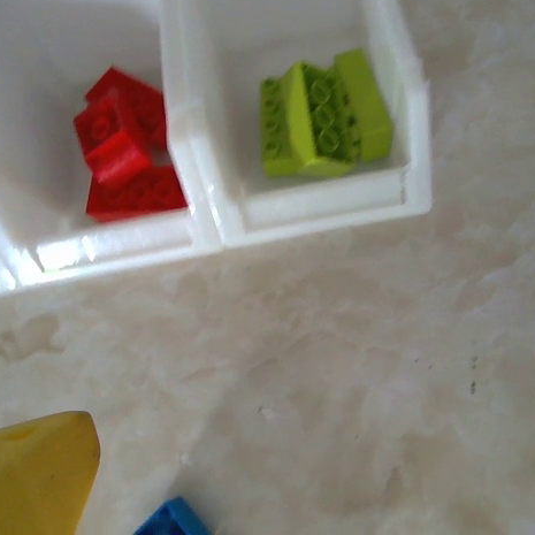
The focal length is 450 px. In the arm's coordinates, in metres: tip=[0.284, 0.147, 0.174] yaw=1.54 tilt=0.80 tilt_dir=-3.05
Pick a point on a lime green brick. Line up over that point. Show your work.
Lime green brick: pixel (354, 71)
Going straight down, the gripper lands at: (356, 429)
Error right in the image ≈ 0.008 m
Error up in the image ≈ 0.210 m
Image right, in the arm's axes = (cos(yaw), sin(yaw)) = (cos(1.54), sin(1.54)) = (0.031, 1.000)
Image up, in the arm's axes = (-sin(yaw), cos(yaw)) = (-1.000, 0.031)
Move = error right · image right + error up · image up = 0.008 · (0.031, 1.000) + 0.210 · (-1.000, 0.031) = (-0.210, 0.015) m
New position = tip + move = (0.284, 0.147) + (-0.210, 0.015) = (0.074, 0.162) m
Length of the move = √((-0.210)² + 0.015²) = 0.211 m
Lined up before the move (within 0.02 m)? 0.211 ≥ 0.02, so no
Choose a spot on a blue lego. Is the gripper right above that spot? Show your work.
Blue lego: pixel (175, 518)
Going straight down, the gripper lands at: (356, 429)
Error right in the image ≈ -0.090 m
Error up in the image ≈ -0.042 m
Image right, in the arm's axes = (cos(yaw), sin(yaw)) = (cos(1.54), sin(1.54)) = (0.031, 1.000)
Image up, in the arm's axes = (-sin(yaw), cos(yaw)) = (-1.000, 0.031)
Move = error right · image right + error up · image up = -0.090 · (0.031, 1.000) + (-0.042) · (-1.000, 0.031) = (0.039, -0.091) m
New position = tip + move = (0.284, 0.147) + (0.039, -0.091) = (0.323, 0.056) m
Length of the move = √(0.039² + (-0.091)²) = 0.099 m
Lined up (within 0.02 m)? 0.099 ≥ 0.02, so no
